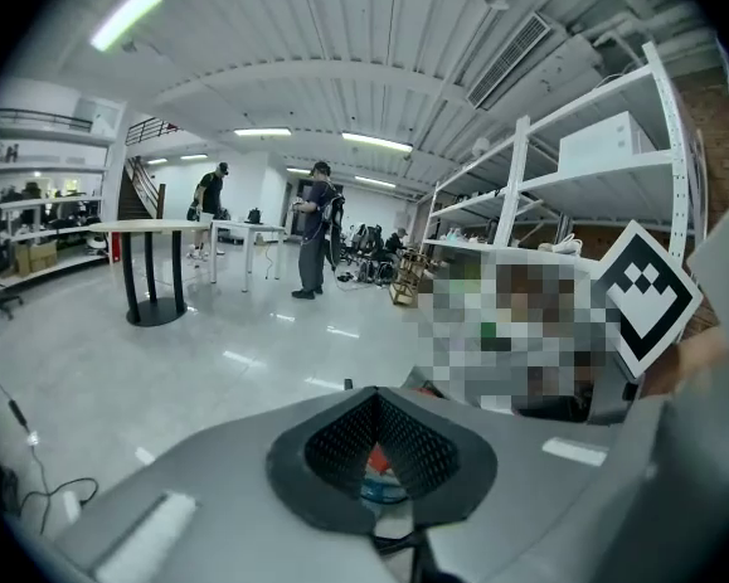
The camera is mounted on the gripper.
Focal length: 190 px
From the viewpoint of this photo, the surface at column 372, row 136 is 8.9 ft away.
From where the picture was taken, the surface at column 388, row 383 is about 3.8 ft away.
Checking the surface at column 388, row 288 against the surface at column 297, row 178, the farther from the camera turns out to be the surface at column 297, row 178.
